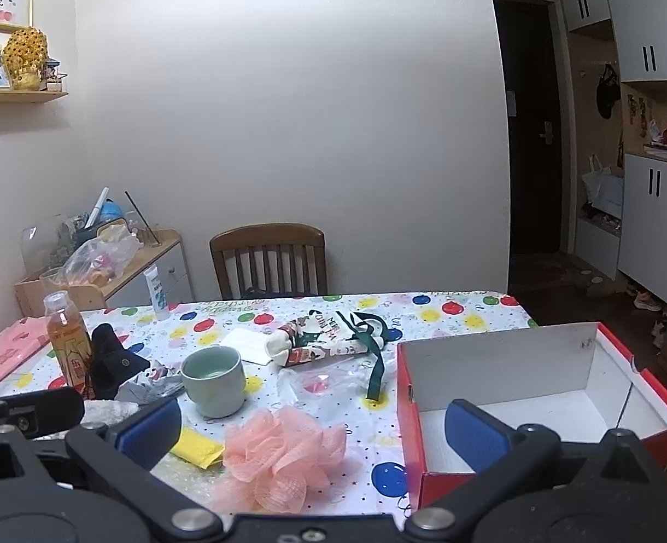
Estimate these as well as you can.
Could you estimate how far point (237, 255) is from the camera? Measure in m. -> 1.56 meters
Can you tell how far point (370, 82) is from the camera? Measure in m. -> 1.35 meters
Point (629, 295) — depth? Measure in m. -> 2.29 meters
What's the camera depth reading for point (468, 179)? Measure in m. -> 1.45 meters
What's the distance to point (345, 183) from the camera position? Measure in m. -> 1.47 meters
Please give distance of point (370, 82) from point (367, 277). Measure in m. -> 0.74 meters
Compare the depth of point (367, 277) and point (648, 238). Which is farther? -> Point (648, 238)
